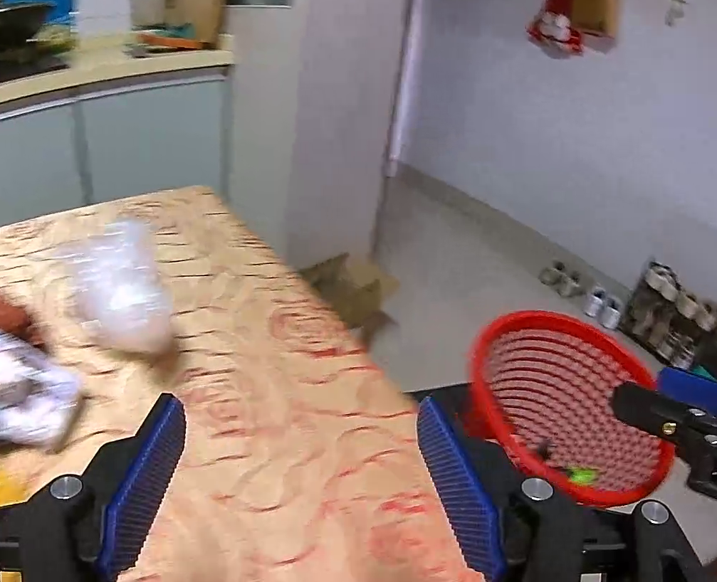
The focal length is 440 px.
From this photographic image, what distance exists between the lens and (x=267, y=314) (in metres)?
0.33

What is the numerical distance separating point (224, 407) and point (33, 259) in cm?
25.9

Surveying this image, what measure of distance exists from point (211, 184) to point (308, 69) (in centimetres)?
44.1

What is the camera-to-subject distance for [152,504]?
79 millimetres

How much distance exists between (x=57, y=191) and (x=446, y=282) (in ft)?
4.43

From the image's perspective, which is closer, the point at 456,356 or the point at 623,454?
the point at 623,454

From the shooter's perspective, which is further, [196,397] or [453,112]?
[453,112]

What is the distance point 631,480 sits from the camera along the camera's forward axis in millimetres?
301

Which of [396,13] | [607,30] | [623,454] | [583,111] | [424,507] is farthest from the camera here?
[583,111]

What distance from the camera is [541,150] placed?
6.108ft

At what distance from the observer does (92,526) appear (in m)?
0.06

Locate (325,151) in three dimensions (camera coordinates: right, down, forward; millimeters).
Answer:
(-70, -320, 971)

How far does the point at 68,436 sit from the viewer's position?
205 mm

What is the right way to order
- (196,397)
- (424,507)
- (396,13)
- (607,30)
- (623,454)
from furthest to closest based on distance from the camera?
1. (607,30)
2. (396,13)
3. (623,454)
4. (196,397)
5. (424,507)

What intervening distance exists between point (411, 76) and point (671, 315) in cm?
176.8

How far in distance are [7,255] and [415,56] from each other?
7.527ft

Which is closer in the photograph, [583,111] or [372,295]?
[372,295]

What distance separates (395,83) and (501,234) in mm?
1289

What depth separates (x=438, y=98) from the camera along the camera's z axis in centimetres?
216.1

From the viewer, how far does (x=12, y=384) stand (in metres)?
0.19

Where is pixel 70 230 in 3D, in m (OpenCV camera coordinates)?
(-0.293, -0.063, 0.378)

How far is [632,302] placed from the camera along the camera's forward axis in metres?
1.55

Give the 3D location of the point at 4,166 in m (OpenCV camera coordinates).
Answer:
(-0.736, -0.271, 0.677)
